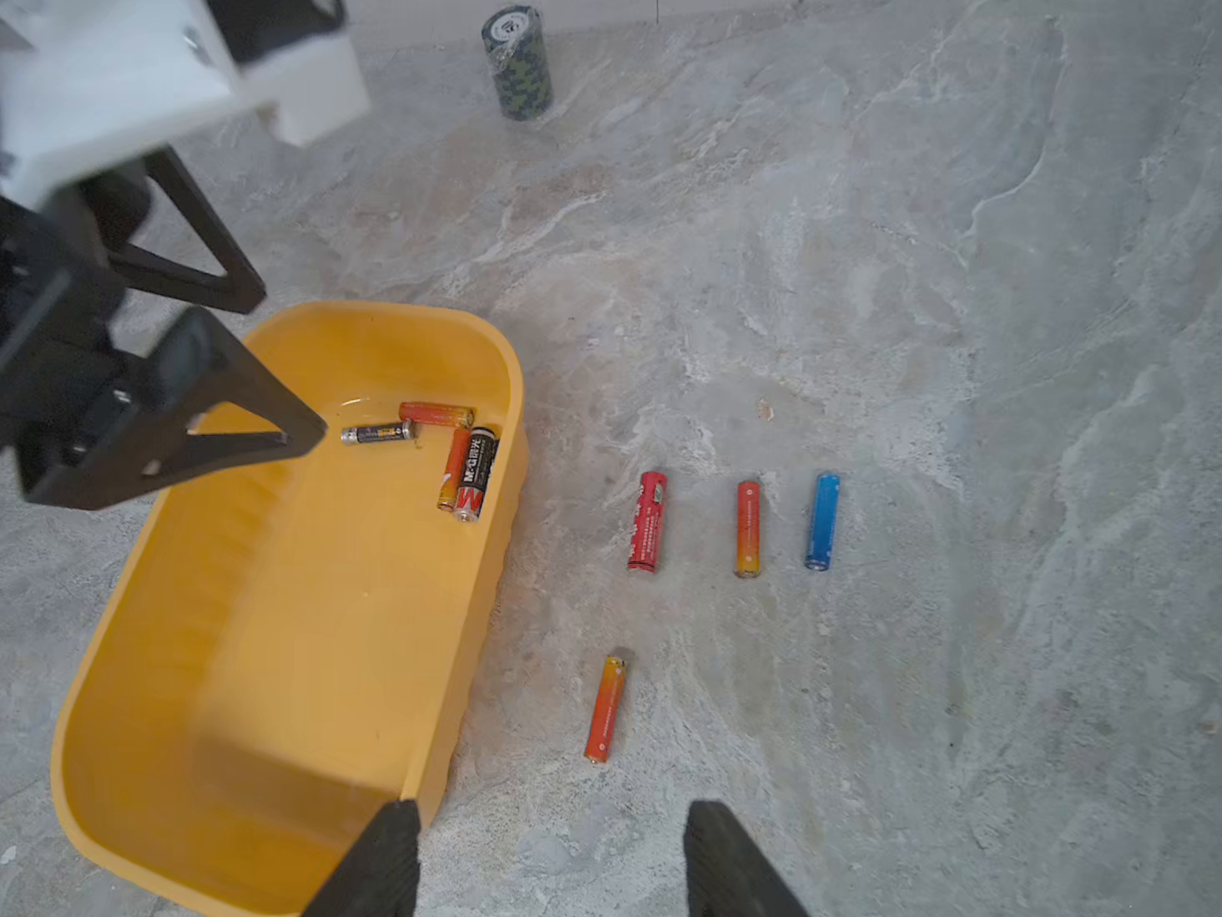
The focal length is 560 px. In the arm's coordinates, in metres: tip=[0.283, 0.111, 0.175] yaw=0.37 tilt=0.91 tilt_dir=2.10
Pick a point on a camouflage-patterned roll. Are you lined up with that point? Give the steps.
Camouflage-patterned roll: at (517, 61)
Where the gripper would land, going straight down: (631, 801)
Gap right in the picture ≈ -0.050 m
Gap up in the picture ≈ 0.417 m
Picture right, in the arm's axes = (cos(yaw), sin(yaw)) = (cos(0.37), sin(0.37)) = (0.932, 0.362)
Picture up, in the arm's axes = (-sin(yaw), cos(yaw)) = (-0.362, 0.932)
Move = gap right × picture right + gap up × picture up = -0.050 × (0.932, 0.362) + 0.417 × (-0.362, 0.932) = (-0.198, 0.371) m
Goal = tip + move = (0.283, 0.111) + (-0.198, 0.371) = (0.085, 0.482) m
Distance to move = √((-0.198)² + 0.371²) = 0.421 m
Lined up (within 0.02 m)? 0.421 ≥ 0.02, so no
